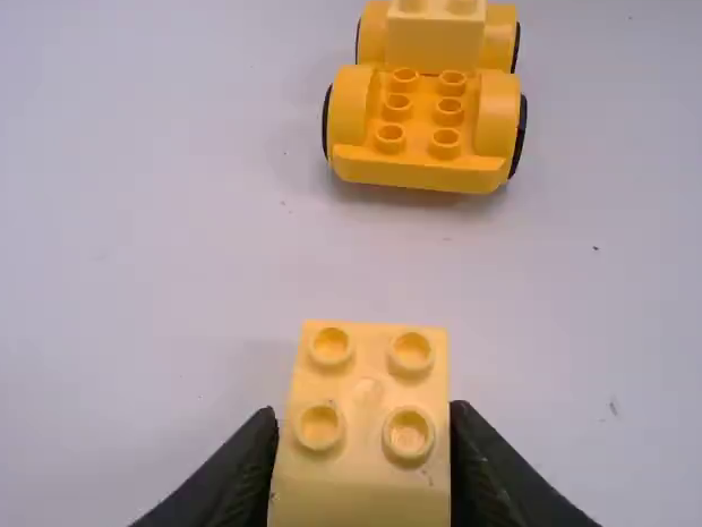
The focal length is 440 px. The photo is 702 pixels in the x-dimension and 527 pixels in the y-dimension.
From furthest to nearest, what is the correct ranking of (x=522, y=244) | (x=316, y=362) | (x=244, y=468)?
1. (x=522, y=244)
2. (x=316, y=362)
3. (x=244, y=468)

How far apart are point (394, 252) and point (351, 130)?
3.9 centimetres

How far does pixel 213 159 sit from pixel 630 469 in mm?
158

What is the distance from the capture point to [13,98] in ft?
0.653

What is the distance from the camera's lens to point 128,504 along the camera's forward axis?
9.7 cm

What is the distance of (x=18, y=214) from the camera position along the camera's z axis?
0.154 metres

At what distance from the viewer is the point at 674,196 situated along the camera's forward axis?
0.142 metres

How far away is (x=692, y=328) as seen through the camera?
114 mm

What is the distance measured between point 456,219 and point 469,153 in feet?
0.072

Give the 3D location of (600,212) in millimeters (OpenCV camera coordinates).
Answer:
(80, -16, 139)

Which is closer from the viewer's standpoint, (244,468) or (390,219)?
(244,468)

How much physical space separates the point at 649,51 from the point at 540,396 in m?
0.178

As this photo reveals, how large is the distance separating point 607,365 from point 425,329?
53 mm

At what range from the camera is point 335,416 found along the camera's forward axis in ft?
0.270

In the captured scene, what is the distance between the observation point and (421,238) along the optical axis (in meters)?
0.137

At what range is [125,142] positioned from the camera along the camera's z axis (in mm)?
175

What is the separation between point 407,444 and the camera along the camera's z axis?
8.0cm

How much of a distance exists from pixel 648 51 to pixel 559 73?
0.152 feet

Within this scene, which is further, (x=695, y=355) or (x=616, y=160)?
(x=616, y=160)

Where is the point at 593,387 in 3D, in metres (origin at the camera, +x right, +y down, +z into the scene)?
(0.060, 0.030, 0.106)

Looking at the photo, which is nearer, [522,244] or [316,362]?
[316,362]

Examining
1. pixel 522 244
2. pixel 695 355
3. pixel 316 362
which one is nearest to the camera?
pixel 316 362

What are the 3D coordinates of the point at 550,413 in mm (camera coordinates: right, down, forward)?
(48, 36, 103)
